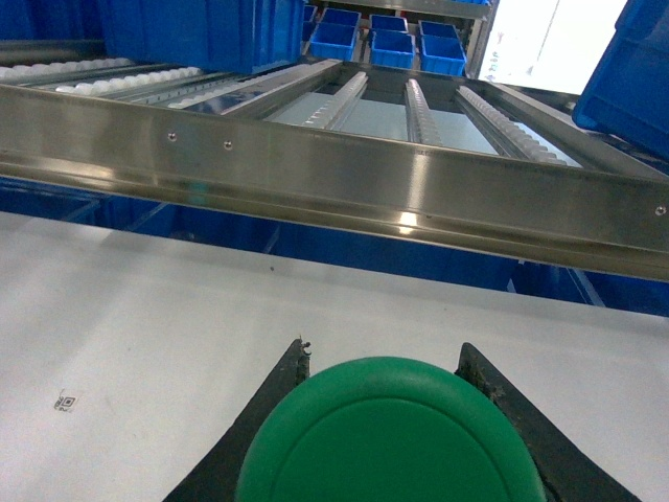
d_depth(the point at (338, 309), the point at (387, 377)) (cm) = 38.7
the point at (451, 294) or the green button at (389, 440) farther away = point at (451, 294)
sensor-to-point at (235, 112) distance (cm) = 47.3
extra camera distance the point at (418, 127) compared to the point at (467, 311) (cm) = 17.0
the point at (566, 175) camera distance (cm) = 37.8
